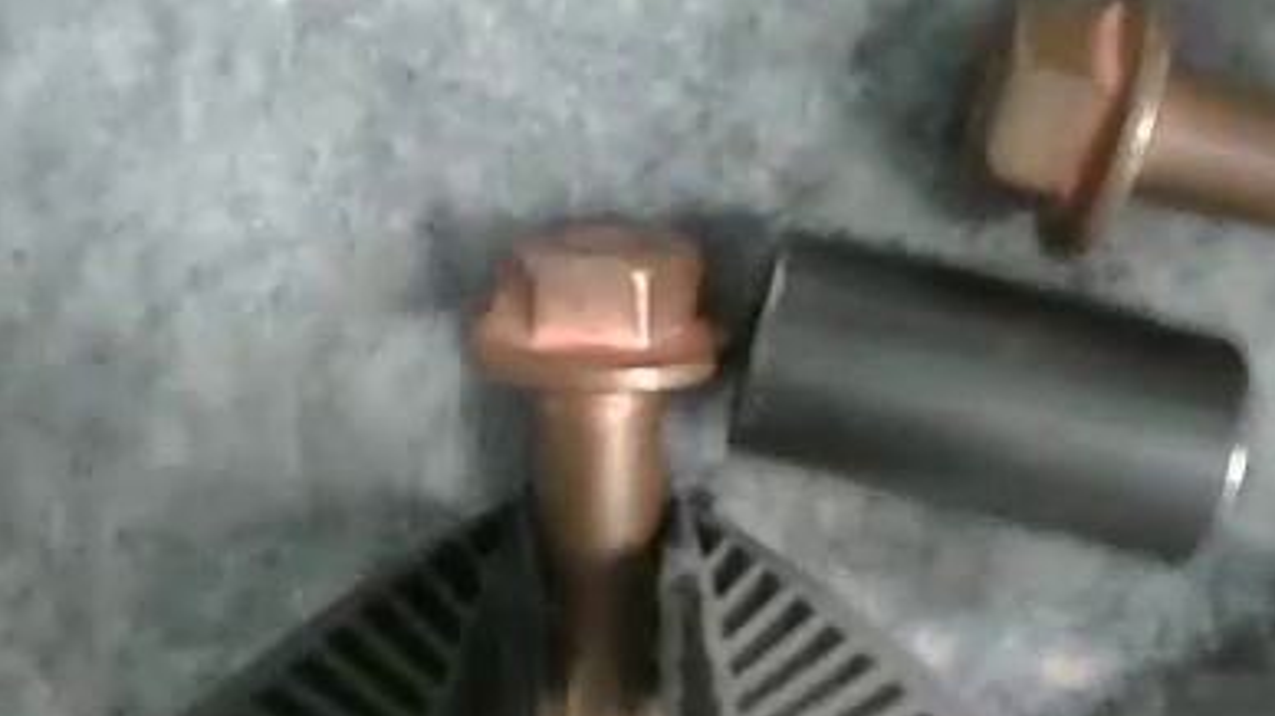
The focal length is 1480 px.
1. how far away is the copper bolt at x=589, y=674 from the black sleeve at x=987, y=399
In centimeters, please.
Around 3.6cm
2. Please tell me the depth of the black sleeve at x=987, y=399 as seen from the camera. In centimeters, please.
Around 10.2cm
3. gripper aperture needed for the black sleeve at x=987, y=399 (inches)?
Around 0.7in
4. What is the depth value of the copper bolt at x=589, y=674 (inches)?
Around 4.4in
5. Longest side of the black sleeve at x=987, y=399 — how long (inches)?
Around 1.3in
